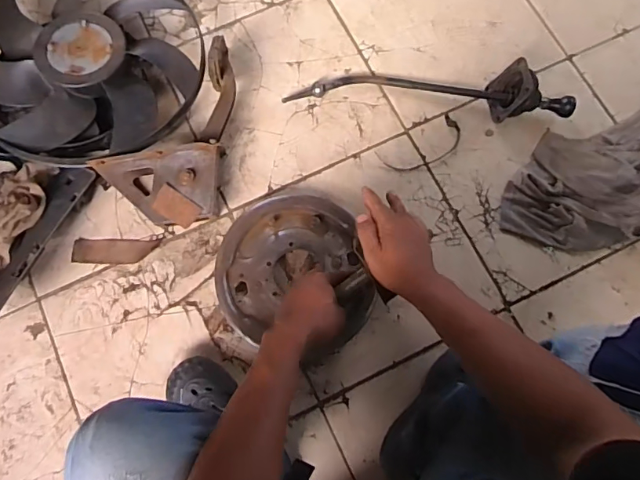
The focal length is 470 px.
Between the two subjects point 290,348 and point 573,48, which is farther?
point 573,48

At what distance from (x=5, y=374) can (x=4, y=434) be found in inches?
3.83

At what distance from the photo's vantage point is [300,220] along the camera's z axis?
34.84 inches

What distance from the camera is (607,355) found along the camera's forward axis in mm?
474

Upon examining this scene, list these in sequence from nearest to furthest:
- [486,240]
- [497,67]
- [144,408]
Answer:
[144,408]
[486,240]
[497,67]

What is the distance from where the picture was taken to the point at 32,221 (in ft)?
2.638

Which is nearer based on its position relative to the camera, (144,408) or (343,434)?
(144,408)

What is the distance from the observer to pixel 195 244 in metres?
0.886

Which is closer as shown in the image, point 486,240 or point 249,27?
point 486,240

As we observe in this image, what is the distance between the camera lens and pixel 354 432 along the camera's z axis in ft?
2.610

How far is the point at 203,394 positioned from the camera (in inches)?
29.39

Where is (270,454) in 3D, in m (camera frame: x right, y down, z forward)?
(-0.048, 0.205, 0.446)

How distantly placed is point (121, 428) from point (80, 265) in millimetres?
525

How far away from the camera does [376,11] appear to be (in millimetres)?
1049

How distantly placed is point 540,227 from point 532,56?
0.392 meters

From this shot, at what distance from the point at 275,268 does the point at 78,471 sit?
51.3cm

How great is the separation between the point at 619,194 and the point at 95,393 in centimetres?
100.5

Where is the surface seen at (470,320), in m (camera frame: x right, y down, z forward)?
(0.151, 0.081, 0.480)

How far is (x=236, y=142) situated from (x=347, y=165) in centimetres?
23.0

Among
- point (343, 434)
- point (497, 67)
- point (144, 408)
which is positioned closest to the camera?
point (144, 408)

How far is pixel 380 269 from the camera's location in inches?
21.29

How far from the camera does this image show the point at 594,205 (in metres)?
0.912

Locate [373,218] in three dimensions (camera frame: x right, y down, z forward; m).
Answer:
(0.065, -0.026, 0.580)
